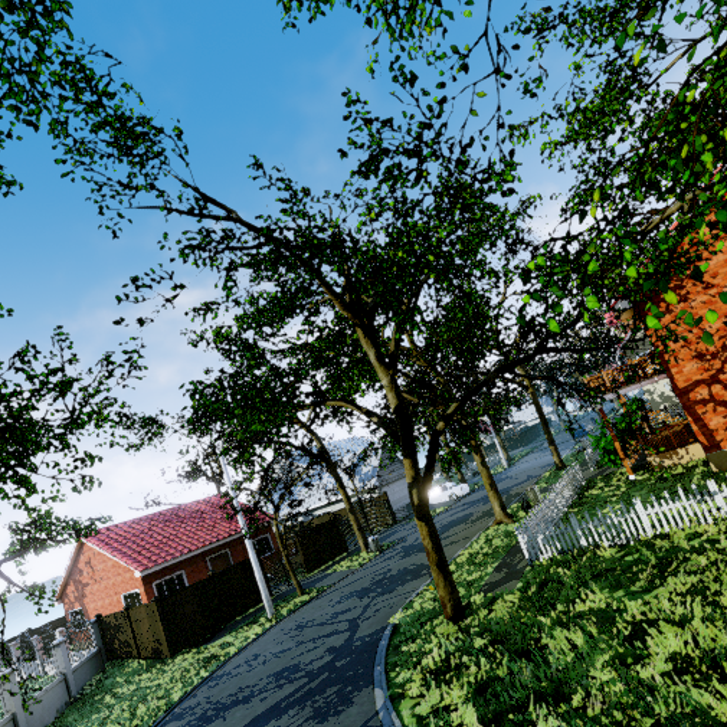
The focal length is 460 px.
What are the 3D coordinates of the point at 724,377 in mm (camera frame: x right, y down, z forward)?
(12130, 541, 15245)

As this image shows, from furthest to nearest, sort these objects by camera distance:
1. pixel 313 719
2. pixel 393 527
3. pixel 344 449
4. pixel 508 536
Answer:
pixel 344 449
pixel 393 527
pixel 508 536
pixel 313 719

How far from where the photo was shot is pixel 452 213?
10699mm

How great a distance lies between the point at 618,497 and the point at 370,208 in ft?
45.9

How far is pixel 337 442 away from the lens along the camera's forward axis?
57401 mm

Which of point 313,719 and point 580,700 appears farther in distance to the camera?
point 313,719

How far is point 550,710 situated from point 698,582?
4.29 meters

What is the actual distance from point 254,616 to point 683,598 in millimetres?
18814

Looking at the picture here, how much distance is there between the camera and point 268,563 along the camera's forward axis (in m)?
28.2

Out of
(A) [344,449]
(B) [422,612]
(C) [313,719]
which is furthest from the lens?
(A) [344,449]

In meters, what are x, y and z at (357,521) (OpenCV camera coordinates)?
(-0.34, 9.90, 27.82)

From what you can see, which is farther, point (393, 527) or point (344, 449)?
point (344, 449)

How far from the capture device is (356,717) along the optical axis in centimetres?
876

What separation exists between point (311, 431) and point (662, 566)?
2007 centimetres

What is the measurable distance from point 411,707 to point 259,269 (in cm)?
1171

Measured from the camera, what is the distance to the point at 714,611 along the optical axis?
7343 mm

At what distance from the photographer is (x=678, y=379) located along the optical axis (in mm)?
15948

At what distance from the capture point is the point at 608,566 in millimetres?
10957

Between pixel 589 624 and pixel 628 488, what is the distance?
11323 mm

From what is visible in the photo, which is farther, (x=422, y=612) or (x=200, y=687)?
(x=200, y=687)

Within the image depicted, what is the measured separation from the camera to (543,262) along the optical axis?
4855mm

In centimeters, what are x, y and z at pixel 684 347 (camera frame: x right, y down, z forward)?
(1115, -49, 1589)

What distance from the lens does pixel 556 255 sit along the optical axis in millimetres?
4700
